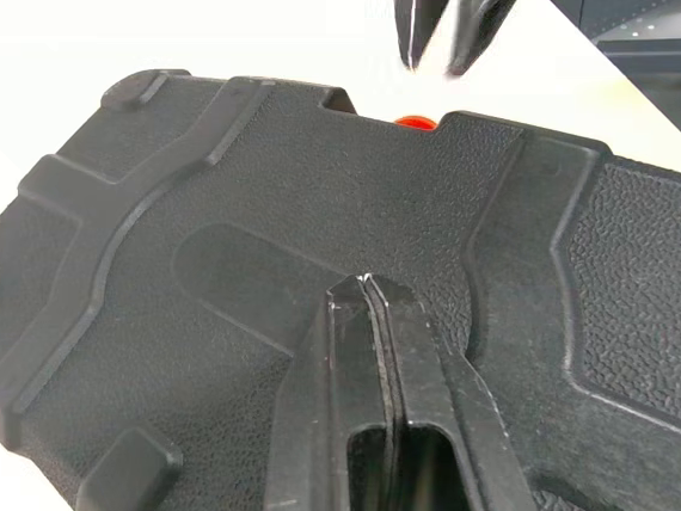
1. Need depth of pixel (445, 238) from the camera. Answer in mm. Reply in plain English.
The camera sees pixel (445, 238) at a depth of 116 millimetres.
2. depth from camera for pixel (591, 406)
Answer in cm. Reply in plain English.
The z-distance from the camera to pixel (591, 406) is 8.8 centimetres.
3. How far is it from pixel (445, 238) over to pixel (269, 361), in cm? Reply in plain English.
A straight line from pixel (445, 238) to pixel (269, 361) would be 5.2 centimetres long.
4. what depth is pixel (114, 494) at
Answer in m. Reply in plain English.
The camera is separated from pixel (114, 494) by 0.105 metres.
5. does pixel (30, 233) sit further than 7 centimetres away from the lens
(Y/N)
Y
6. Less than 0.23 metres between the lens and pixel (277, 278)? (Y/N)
Y
